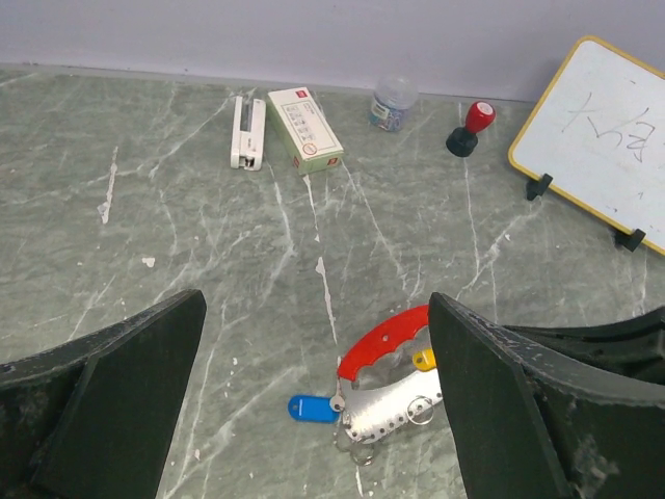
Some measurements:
- viewer distance to pixel (472,393): 10cm
- depth of pixel (393,401): 37cm
- estimated depth of pixel (476,242): 52cm
- deeper object, pixel (285,334) vs pixel (534,141): pixel (534,141)
